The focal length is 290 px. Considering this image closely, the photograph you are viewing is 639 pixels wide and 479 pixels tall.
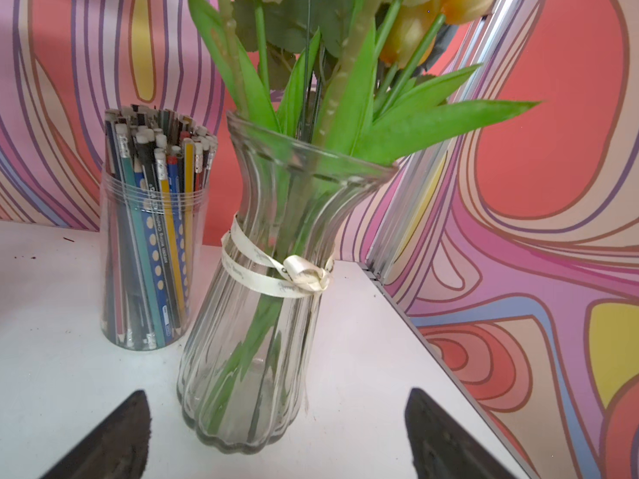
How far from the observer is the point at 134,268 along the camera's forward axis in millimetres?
216

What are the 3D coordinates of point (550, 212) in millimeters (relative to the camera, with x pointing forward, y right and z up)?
(373, 260, 29)

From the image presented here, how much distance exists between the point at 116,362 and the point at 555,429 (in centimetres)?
44.5

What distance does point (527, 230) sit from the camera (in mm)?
391

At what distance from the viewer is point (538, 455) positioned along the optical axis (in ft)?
1.156

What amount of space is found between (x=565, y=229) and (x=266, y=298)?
1.167 ft

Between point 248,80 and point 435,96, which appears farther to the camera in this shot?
point 435,96

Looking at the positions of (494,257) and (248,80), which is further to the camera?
(494,257)

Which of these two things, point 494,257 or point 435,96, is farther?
point 494,257

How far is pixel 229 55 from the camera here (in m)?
0.135

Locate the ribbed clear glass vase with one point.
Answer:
(257, 295)

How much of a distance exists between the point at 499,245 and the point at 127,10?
1.767ft

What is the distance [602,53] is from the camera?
0.362 meters

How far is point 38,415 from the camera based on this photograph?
17.8 centimetres

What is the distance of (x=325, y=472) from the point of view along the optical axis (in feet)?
0.741

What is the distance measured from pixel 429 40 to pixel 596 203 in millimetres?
289

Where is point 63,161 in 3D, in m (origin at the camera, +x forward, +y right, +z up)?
(0.354, -0.355, 0.101)

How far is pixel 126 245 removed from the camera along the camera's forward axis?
20.7 centimetres
